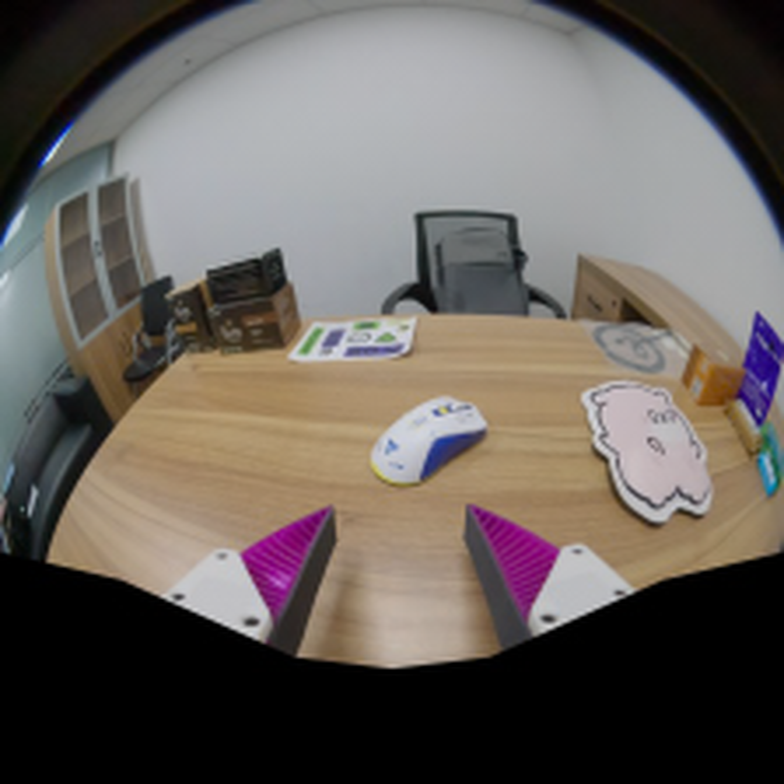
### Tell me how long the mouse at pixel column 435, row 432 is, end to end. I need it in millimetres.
115 mm

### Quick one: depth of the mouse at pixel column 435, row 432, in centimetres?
27.8 cm

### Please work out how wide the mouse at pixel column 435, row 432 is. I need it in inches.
2.3 in

